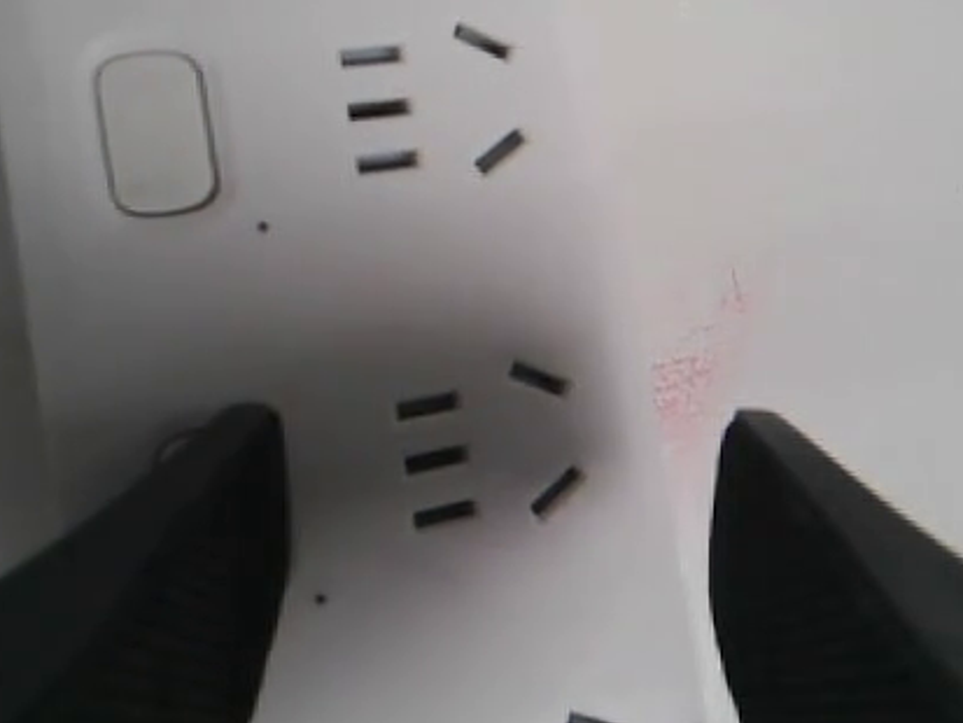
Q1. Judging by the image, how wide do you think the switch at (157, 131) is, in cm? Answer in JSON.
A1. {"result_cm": 1.1}

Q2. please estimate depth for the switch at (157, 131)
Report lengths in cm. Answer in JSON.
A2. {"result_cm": 12.3}

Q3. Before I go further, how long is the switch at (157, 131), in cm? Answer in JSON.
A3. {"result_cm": 1.7}

